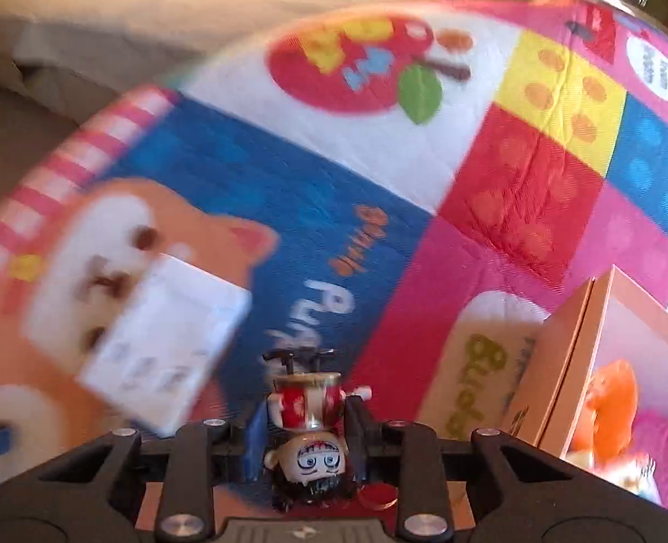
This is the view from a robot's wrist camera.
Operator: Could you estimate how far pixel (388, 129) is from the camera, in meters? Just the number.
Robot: 0.253
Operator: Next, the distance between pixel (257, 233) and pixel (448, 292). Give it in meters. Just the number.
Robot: 0.111
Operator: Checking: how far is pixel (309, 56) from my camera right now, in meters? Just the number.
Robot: 0.265
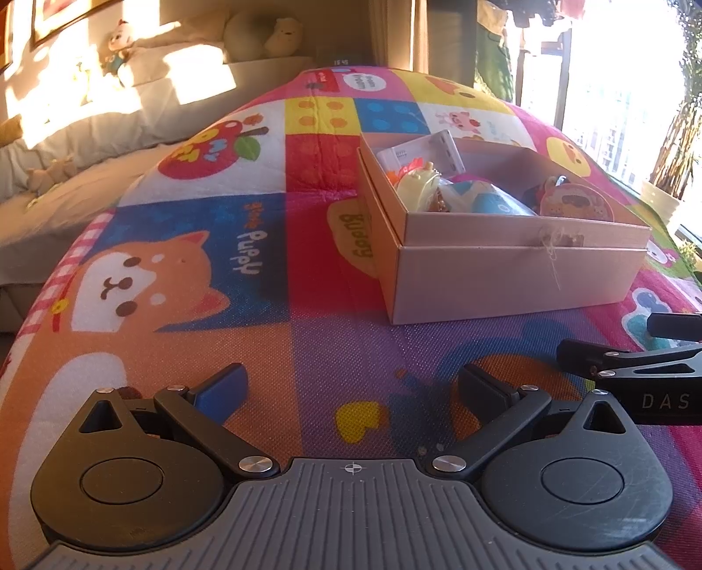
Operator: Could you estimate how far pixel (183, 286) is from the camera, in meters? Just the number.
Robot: 0.208
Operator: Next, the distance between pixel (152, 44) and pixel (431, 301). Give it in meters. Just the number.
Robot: 1.402
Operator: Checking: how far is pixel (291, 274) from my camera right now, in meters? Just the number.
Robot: 0.224
